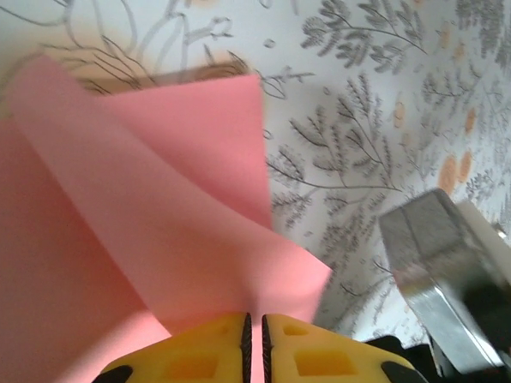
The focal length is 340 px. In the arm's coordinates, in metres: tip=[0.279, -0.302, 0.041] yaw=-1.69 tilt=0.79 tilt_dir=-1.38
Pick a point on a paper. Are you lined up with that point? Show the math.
Paper: at (145, 214)
Where the gripper would land if lowered vertically: (201, 295)
Gap right in the picture ≈ -0.021 m
Gap up in the picture ≈ 0.035 m
Picture right, in the arm's axes = (cos(yaw), sin(yaw)) = (cos(-1.69), sin(-1.69)) = (-0.119, -0.993)
Picture up, in the arm's axes = (-sin(yaw), cos(yaw)) = (0.993, -0.119)
Move = gap right × picture right + gap up × picture up = -0.021 × (-0.119, -0.993) + 0.035 × (0.993, -0.119) = (0.037, 0.017) m
New position = tip + move = (0.279, -0.302) + (0.037, 0.017) = (0.316, -0.285) m
Distance to move = √(0.037² + 0.017²) = 0.041 m
Lined up (within 0.02 m)? 0.041 ≥ 0.02, so no
